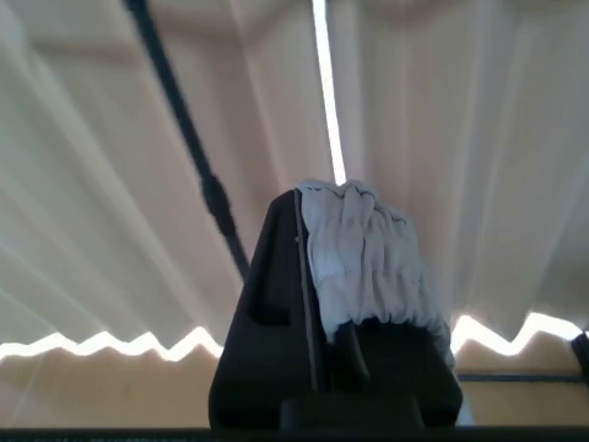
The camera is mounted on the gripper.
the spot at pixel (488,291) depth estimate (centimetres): 98.0
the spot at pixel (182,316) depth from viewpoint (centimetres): 121.4
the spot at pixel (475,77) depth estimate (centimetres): 56.8
